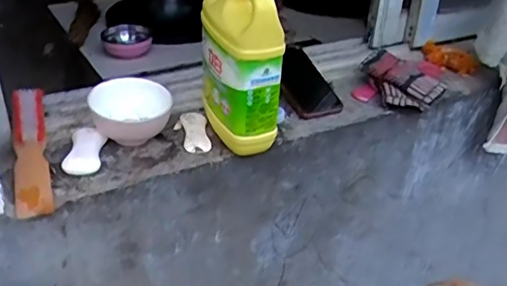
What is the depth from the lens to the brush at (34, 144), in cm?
67.1
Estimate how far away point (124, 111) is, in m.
0.728
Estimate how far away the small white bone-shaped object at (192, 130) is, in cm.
76.4
